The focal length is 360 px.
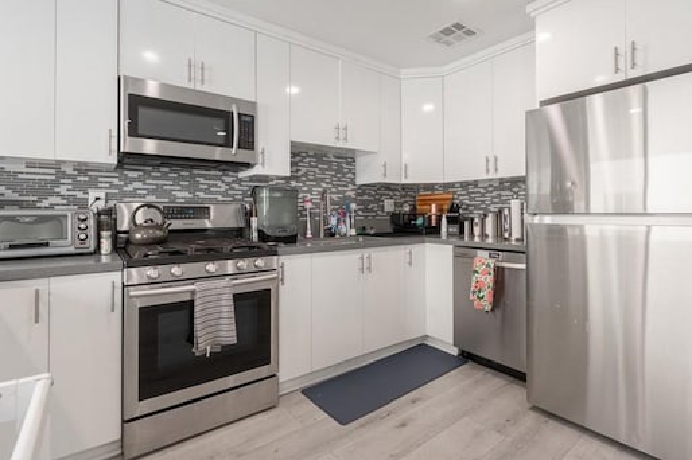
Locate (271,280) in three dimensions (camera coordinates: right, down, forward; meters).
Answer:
(-0.43, 0.29, 2.10)

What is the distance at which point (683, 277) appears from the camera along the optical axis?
1.54 metres

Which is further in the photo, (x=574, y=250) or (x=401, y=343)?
(x=401, y=343)

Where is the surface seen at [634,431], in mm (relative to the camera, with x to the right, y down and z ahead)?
(1323, 916, 1712)

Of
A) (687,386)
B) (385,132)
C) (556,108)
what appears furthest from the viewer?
(385,132)

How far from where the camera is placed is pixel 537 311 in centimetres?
203

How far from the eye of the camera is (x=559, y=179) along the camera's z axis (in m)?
1.88

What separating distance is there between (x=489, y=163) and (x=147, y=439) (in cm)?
277

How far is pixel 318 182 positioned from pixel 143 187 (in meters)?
1.32

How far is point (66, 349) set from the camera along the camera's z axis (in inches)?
61.5

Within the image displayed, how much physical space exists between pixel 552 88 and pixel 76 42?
2.60 metres

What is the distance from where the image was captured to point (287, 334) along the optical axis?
2247mm

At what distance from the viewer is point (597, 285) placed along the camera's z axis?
178cm

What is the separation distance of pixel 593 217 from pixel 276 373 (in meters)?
1.89

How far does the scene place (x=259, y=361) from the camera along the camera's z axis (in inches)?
81.8

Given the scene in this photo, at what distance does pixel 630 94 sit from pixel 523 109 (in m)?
1.01

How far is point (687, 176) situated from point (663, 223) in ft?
0.70

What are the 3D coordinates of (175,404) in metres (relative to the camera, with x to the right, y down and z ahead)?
(-0.83, 0.84, 1.81)

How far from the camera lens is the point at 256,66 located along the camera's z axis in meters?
2.34

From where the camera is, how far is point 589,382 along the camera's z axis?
1848 millimetres

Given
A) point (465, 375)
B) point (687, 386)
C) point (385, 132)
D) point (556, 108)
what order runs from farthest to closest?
point (385, 132) > point (465, 375) > point (556, 108) > point (687, 386)

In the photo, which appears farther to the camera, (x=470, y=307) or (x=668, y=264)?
(x=470, y=307)

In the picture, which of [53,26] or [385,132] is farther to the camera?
[385,132]
